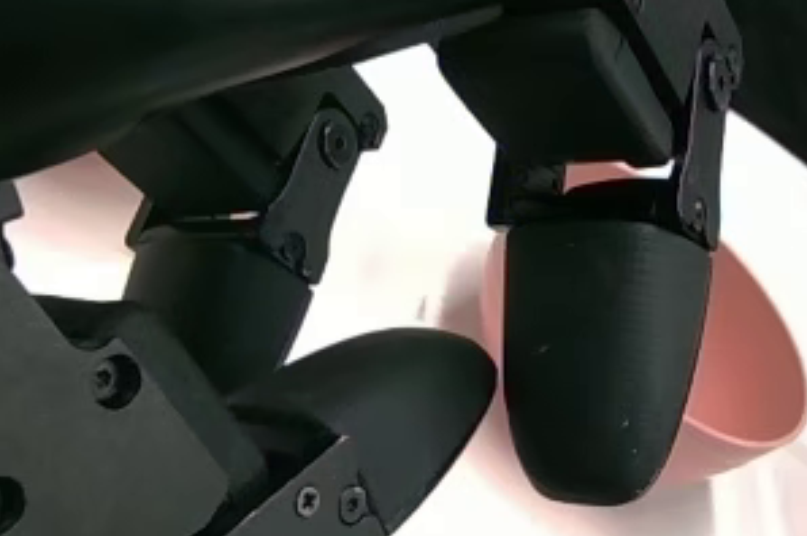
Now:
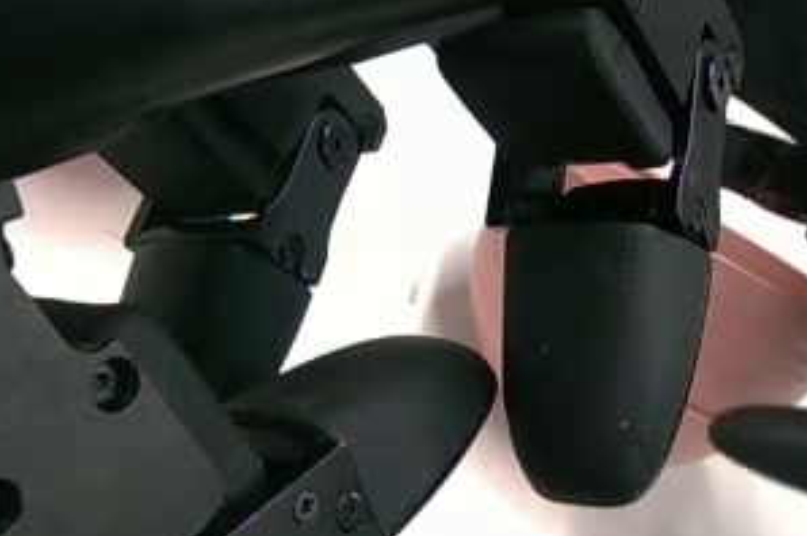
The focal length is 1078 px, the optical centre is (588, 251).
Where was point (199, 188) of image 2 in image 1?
moved
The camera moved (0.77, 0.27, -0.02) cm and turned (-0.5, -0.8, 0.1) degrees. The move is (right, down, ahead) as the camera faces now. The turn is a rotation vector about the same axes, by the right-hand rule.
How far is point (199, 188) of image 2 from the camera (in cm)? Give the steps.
In image 1: it moved, so can't triangulate
Depth by eye ≈ 13.6 cm
